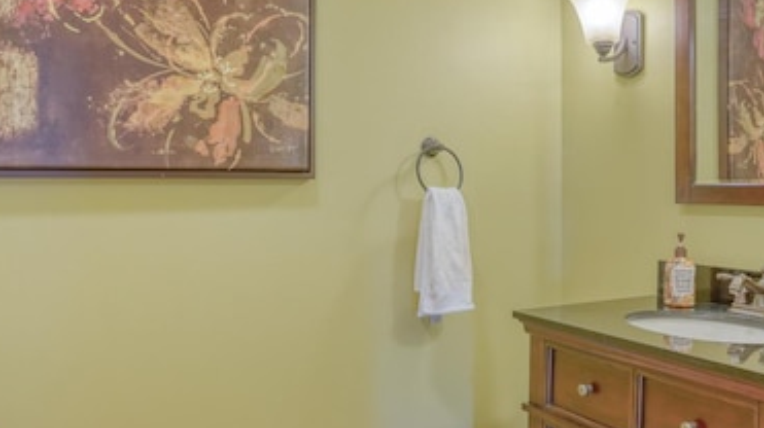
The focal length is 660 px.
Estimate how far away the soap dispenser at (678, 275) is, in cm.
184.5
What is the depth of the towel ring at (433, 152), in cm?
218.4
